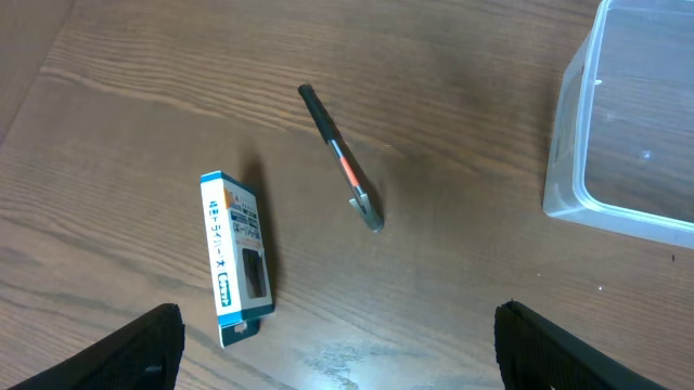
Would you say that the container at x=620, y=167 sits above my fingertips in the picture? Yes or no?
yes
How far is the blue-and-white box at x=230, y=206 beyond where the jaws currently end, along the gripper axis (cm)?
approximately 20.8 centimeters
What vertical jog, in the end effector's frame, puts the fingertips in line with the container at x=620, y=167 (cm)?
down by 5.3 centimeters
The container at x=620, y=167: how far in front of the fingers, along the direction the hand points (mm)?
approximately 249 millimeters
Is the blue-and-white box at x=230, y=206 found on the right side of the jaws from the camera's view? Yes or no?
no
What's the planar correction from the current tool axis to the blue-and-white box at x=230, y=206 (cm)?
left by 10.6 centimeters and down by 7.5 centimeters
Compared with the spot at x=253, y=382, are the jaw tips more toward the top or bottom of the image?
top
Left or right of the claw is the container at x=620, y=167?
right
